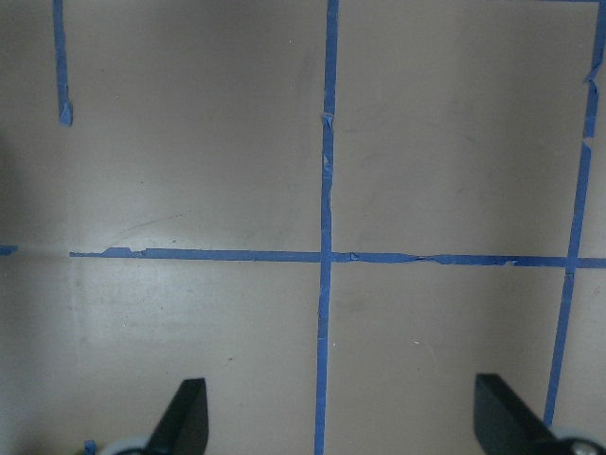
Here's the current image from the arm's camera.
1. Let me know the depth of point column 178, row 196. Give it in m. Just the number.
0.415
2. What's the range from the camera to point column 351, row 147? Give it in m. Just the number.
0.405
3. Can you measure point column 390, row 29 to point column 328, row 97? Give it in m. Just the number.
0.079
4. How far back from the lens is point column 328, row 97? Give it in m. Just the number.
0.397
